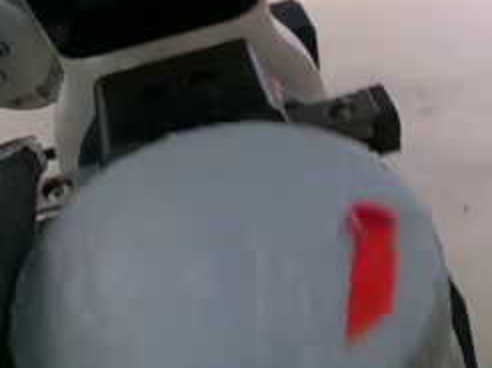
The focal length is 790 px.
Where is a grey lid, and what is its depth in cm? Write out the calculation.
Pixel: (185, 351)
Edges: (16, 357), (436, 241)
Apparent span = sqrt((436 - 16)^2 + (357 - 241)^2) = 436 px
True span ≈ 4.6 cm
Depth = focal length * true span / apparent span = 790 * 4.6 / 436 = 8.3 cm
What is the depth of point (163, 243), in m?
0.089
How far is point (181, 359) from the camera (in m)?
0.078
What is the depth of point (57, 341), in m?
0.083
